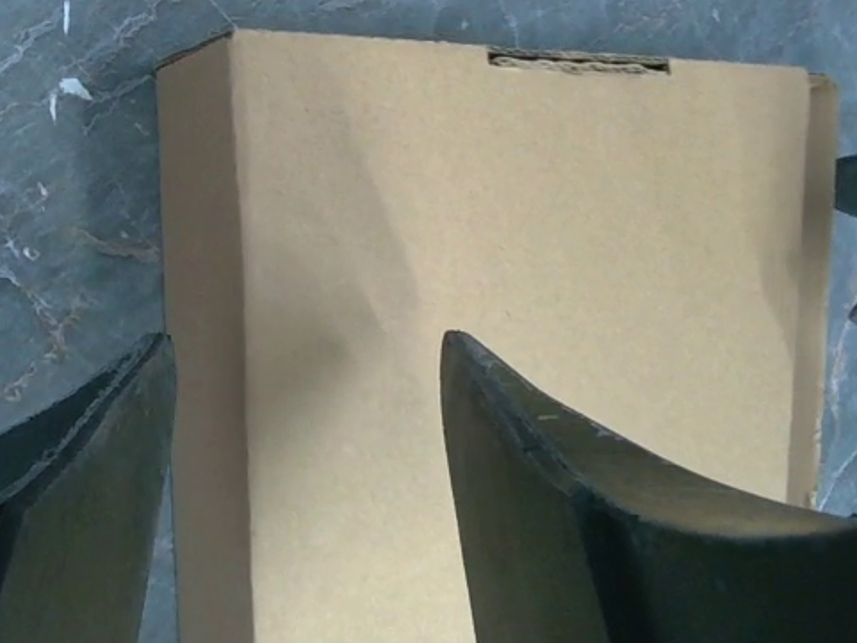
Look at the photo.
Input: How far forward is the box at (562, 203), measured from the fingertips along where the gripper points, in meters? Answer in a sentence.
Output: The along-axis distance from the fingertips to the box at (562, 203) works out to 0.046 m.
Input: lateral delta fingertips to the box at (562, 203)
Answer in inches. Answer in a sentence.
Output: Measured sideways from the fingers, the position of the box at (562, 203) is 2.4 in right.
